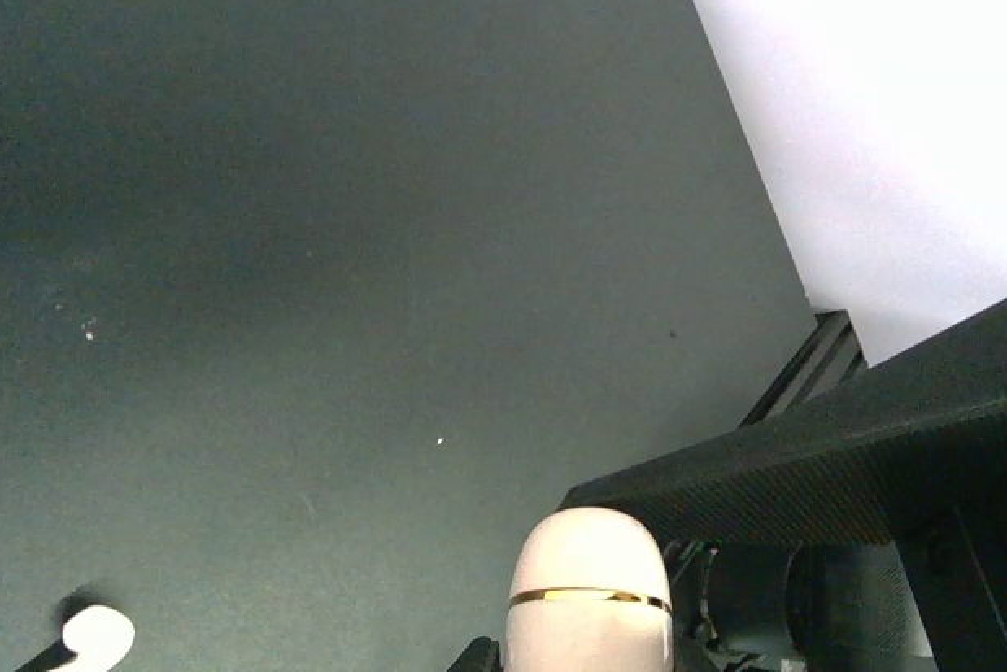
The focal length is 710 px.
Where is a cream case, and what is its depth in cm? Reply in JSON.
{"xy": [589, 607], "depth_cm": 8.8}
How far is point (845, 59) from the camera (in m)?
0.531
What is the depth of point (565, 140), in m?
0.409
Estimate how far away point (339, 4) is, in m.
0.315
